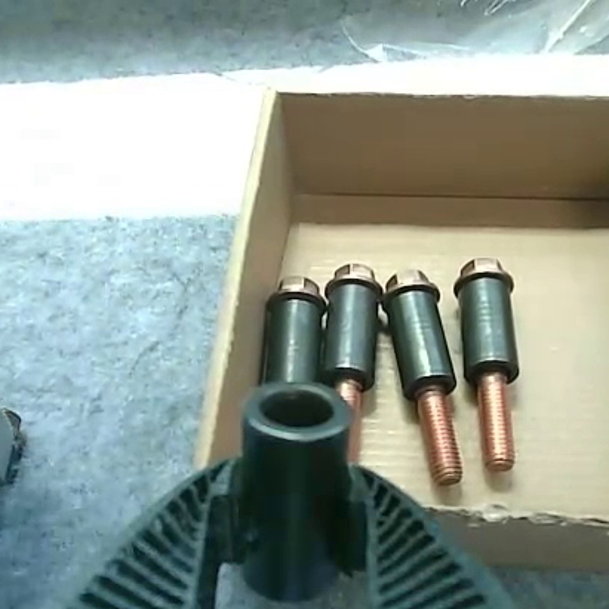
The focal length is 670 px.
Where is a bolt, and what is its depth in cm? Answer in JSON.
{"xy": [427, 378], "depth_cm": 21.2}
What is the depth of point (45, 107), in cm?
32.0
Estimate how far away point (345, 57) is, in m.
0.336
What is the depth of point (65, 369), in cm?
23.7
